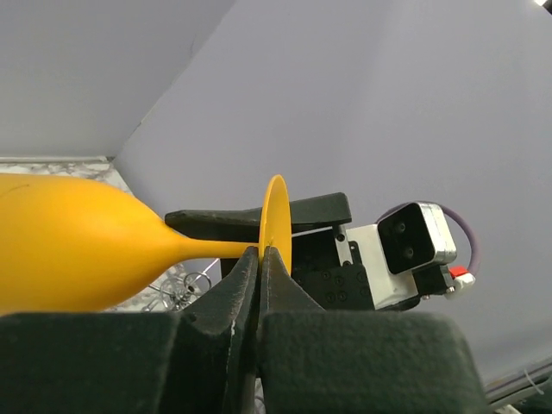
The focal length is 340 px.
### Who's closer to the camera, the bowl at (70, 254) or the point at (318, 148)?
Closer: the bowl at (70, 254)

